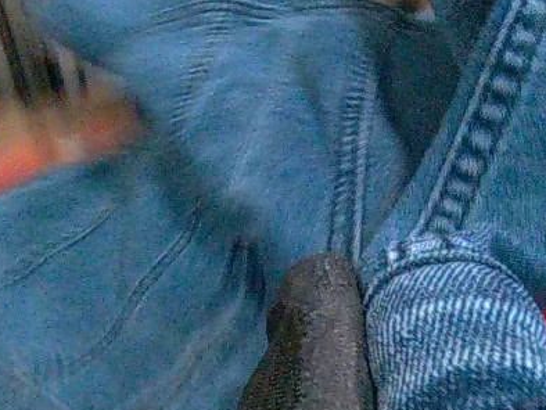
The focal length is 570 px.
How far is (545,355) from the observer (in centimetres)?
5.8

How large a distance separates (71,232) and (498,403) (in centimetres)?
17.2

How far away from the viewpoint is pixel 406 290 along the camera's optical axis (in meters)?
0.071

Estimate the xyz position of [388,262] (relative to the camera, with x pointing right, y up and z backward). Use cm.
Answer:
(1.7, -0.9, -8.3)

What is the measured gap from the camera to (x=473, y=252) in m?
0.081

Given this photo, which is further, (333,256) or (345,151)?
(345,151)

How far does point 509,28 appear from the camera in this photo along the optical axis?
9.5 cm

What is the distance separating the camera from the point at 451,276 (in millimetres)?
71

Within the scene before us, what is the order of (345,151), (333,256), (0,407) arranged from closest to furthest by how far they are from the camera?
(333,256) < (345,151) < (0,407)

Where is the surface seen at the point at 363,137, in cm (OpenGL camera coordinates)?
(2.0, 1.5, -12.4)

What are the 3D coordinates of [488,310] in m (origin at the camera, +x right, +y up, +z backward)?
(0.025, -0.012, -0.063)

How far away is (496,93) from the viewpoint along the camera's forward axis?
0.095m

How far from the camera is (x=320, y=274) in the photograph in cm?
8.1

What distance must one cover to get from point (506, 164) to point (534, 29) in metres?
0.023

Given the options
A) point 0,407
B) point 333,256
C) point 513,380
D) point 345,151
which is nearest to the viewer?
point 513,380

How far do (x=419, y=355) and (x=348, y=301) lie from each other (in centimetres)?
1.5

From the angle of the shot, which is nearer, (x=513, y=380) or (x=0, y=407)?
(x=513, y=380)

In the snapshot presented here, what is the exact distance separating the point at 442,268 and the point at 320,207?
0.153ft

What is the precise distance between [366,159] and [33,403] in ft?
0.428

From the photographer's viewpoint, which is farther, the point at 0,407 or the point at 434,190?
the point at 0,407

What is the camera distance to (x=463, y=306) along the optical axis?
0.210ft

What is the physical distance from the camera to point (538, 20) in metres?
0.094
